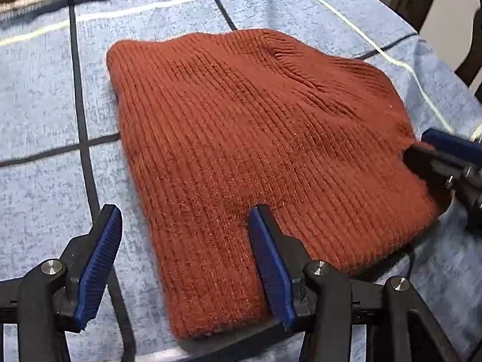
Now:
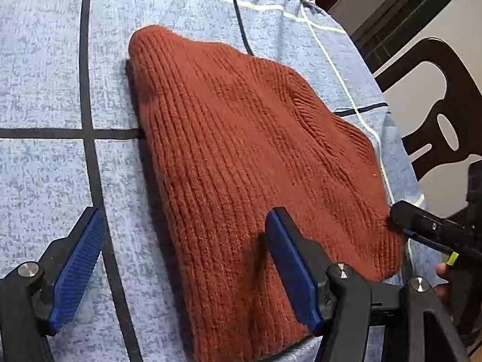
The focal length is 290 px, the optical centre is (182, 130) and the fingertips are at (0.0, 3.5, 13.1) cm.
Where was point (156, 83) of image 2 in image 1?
[120, 87]
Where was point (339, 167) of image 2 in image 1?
[338, 102]
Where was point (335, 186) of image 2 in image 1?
[331, 122]
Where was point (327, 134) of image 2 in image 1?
[317, 75]
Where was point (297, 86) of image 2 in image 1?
[275, 42]
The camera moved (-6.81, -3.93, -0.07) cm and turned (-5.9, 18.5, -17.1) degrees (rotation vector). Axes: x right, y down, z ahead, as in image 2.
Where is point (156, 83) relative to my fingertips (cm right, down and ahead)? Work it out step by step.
Same point in image 1: (120, 87)
Lens distortion: small
Without the rotation = (120, 87) rotated by (5.9, -18.5, 17.1) degrees = (33, 14)
Shift in x = 33 - 156 = -123 px
Pixels from centre = 33 - 182 = -149 px
Depth = (focal length * move right - pixels from centre * move ahead) / shift = (290 * (-6.81) - (-149) * (-0.07)) / (-123) = (-1974.9 - 10.43) / (-123) = -1985.33 / (-123) = 16.1 cm
Right of the camera = (x - centre x) * depth / focal length = (156 - 182) * 16.1 / 290 = -1.4 cm
Down from the camera = (y - centre y) * depth / focal length = (83 - 130) * 16.1 / 290 = -2.6 cm
Offset = (right, down, depth) - fingertips = (-1.4, -2.6, 16.1) - (0.0, 3.5, 13.1) = (-1.4, -6.1, 3.0) cm
Between the fingers? no
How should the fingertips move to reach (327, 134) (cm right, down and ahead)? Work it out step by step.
Same point in image 1: (317, 75)
Lens distortion: noticeable, but triangulation still works here
Without the rotation = (317, 75) rotated by (5.9, -18.5, 17.1) degrees = (231, 76)
Shift in x = 231 - 327 = -96 px
Pixels from centre = 231 - 182 = 49 px
Depth = (focal length * move right - pixels from centre * move ahead) / shift = (290 * (-6.81) - 49 * (-0.07)) / (-96) = (-1974.9 - (-3.43)) / (-96) = -1971.47 / (-96) = 20.5 cm
Right of the camera: about 11.2 cm
Down from the camera: about 0.3 cm
Offset = (right, down, depth) - fingertips = (11.2, 0.3, 20.5) - (0.0, 3.5, 13.1) = (11.2, -3.2, 7.4) cm
Between the fingers? no
